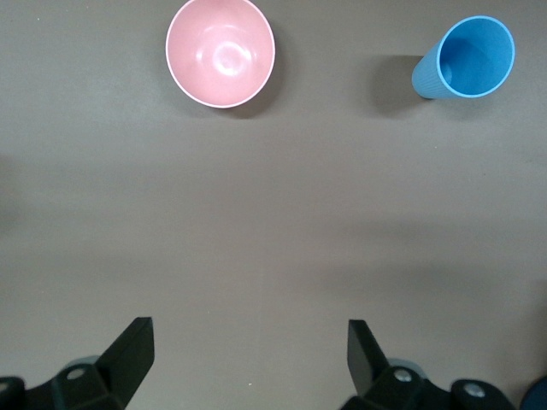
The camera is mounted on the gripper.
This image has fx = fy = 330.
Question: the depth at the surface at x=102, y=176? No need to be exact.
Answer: 0.49 m

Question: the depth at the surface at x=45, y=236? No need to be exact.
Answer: 0.51 m

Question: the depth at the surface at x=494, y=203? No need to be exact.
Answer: 0.48 m

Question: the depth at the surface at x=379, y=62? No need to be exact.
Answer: 0.45 m

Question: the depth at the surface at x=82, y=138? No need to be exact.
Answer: 0.48 m

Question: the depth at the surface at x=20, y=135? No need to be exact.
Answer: 0.48 m

